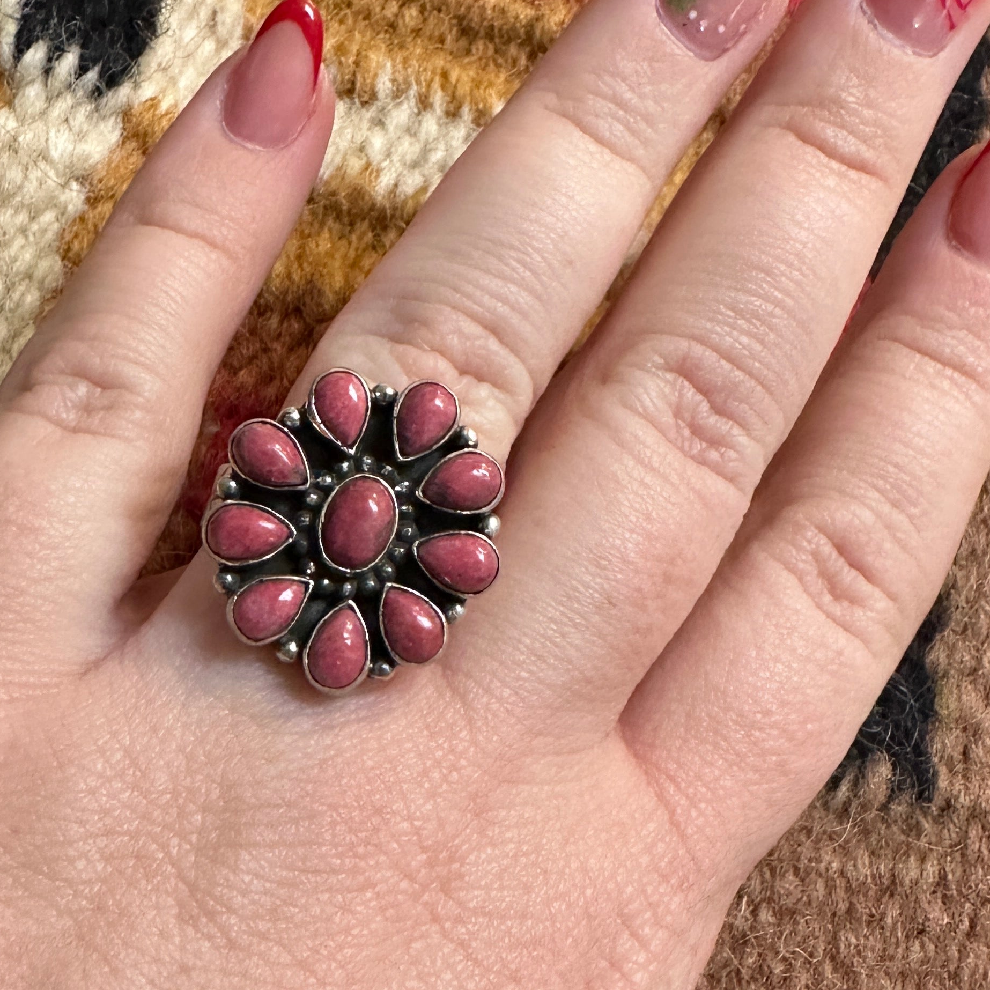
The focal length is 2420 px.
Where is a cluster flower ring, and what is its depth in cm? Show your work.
Location: (354, 527)
Opposite edges: (280, 657), (436, 380)
Span in the image = √((436 - 280)² + (657 - 380)²) = 318 px
Real span ≈ 2.8 cm
Depth = focal length × real span / span in the image = 2420 × 2.8 / 318 = 21.3 cm
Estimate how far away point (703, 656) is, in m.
0.229
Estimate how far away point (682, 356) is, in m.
0.230
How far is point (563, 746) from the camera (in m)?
0.223
